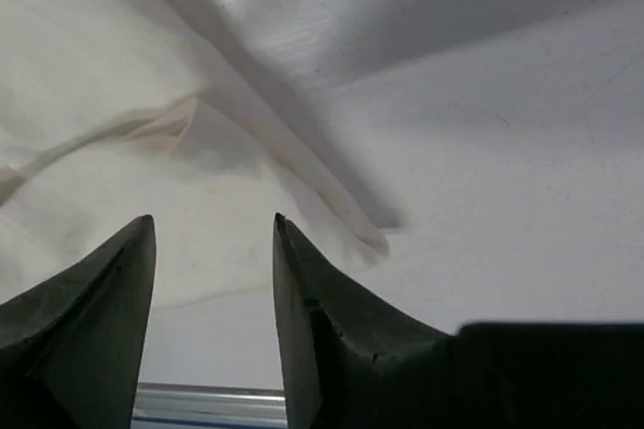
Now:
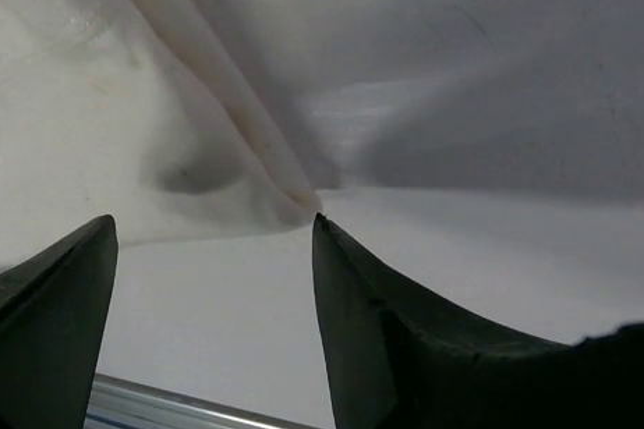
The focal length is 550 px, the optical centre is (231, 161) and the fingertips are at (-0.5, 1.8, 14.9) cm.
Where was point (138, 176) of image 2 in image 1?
[245, 246]
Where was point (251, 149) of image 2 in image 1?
[336, 216]
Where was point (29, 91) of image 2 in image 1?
[138, 193]
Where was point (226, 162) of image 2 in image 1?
[320, 230]
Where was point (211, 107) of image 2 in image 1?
[305, 193]
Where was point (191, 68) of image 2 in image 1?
[290, 170]
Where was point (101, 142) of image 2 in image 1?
[205, 224]
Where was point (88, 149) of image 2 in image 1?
[192, 229]
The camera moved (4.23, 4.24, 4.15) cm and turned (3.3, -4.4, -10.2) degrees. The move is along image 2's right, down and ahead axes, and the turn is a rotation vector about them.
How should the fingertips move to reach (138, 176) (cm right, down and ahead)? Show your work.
Same point in image 1: (245, 246)
Lens distortion: small
With the camera's turn undone = (245, 246) rotated by (-3.3, 4.4, 10.2) degrees = (269, 284)
Parallax in x = 269 - 138 = 131 px
Pixels from centre = 269 - 231 = 38 px
Depth = (focal length * move right - pixels from centre * move ahead) / parallax = (550 * 4.23 - 38 * 4.15) / 131 = (2326.5 - 157.7) / 131 = 2168.8 / 131 = 16.6 cm
Right of the camera = (x - centre x) * depth / focal length = (138 - 231) * 16.6 / 550 = -2.8 cm
Down from the camera = (y - centre y) * depth / focal length = (176 - 161) * 16.6 / 550 = 0.5 cm
From the fingertips = (right, down, depth) - fingertips = (-2.8, 0.5, 16.6) - (-0.5, 1.8, 14.9) = (-2.3, -1.3, 1.7) cm
Is that point where the fingertips would close? no
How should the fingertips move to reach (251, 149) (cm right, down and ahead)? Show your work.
Same point in image 1: (336, 216)
Lens distortion: small
With the camera's turn undone = (336, 216) rotated by (-3.3, 4.4, 10.2) degrees = (367, 271)
Parallax in y = 271 - 149 = 122 px
Pixels from centre = 271 - 161 = 110 px
Depth = (focal length * move down - pixels from centre * move ahead) / parallax = (550 * 4.24 - 110 * 4.15) / 122 = (2332 - 456.5) / 122 = 1875.5 / 122 = 15.4 cm
Right of the camera = (x - centre x) * depth / focal length = (251 - 231) * 15.4 / 550 = 0.6 cm
Down from the camera = (y - centre y) * depth / focal length = (149 - 161) * 15.4 / 550 = -0.3 cm
From the fingertips = (right, down, depth) - fingertips = (0.6, -0.3, 15.4) - (-0.5, 1.8, 14.9) = (1.1, -2.1, 0.5) cm
Is that point where the fingertips would close? no
